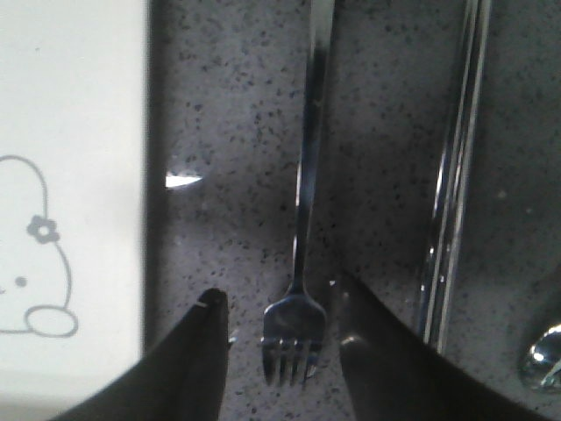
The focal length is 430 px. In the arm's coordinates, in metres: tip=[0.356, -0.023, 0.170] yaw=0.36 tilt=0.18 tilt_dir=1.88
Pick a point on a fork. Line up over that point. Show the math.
Fork: at (294, 319)
Going straight down, the gripper lands at: (285, 256)
Error right in the picture ≈ 0.003 m
Error up in the picture ≈ -0.025 m
Picture right, in the arm's axes = (cos(yaw), sin(yaw)) = (cos(0.36), sin(0.36)) = (0.936, 0.352)
Picture up, in the arm's axes = (-sin(yaw), cos(yaw)) = (-0.352, 0.936)
Move = error right × picture right + error up × picture up = 0.003 × (0.936, 0.352) + (-0.025) × (-0.352, 0.936) = (0.012, -0.022) m
New position = tip + move = (0.356, -0.023) + (0.012, -0.022) = (0.368, -0.045) m
Length of the move = √(0.012² + (-0.022)²) = 0.025 m
Lined up already (within 0.02 m)? 0.025 ≥ 0.02, so no
